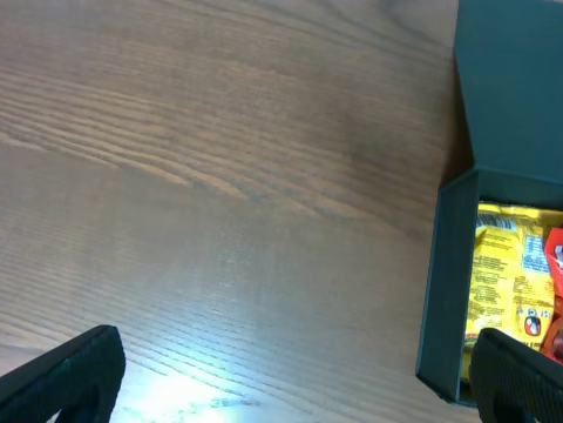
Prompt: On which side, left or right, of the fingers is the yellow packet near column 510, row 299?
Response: right

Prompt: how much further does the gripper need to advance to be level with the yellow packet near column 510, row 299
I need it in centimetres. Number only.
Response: 19.4

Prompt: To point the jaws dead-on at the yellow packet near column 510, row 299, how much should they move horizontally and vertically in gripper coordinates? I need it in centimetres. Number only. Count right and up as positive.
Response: 19.0, -14.2

